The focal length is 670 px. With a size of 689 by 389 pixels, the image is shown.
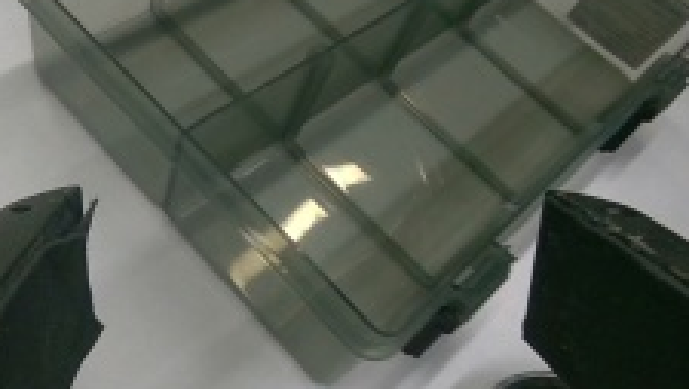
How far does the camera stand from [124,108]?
155 mm

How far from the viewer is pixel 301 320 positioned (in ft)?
0.525

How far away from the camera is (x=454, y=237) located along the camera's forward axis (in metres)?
0.211

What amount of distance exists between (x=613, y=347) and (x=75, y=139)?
0.151m

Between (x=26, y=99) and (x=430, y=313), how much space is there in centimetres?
12.9

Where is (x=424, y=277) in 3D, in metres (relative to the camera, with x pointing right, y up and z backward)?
(0.022, -0.024, -0.199)

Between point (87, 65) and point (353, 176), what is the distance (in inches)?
3.46

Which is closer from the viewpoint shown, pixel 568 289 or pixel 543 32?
pixel 568 289

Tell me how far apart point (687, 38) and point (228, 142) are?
0.591ft

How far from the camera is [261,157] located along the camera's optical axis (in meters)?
0.199

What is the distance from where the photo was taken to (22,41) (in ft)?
0.637

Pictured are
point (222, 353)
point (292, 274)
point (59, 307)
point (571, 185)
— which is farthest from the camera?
point (571, 185)

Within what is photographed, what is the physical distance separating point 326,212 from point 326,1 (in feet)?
0.297

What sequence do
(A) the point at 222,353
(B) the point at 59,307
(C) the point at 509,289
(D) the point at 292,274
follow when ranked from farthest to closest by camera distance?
(C) the point at 509,289 → (A) the point at 222,353 → (D) the point at 292,274 → (B) the point at 59,307

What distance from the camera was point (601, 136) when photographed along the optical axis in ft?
0.666

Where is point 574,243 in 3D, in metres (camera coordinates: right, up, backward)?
(0.029, -0.006, -0.091)

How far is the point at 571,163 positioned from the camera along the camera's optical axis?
189 millimetres

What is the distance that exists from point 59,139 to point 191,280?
0.057 metres

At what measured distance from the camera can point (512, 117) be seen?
0.812 ft

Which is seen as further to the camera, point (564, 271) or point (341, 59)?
point (341, 59)

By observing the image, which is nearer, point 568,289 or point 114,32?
point 568,289

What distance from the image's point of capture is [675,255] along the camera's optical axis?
0.082 meters

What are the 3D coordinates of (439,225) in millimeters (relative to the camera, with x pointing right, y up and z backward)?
(28, -10, -211)
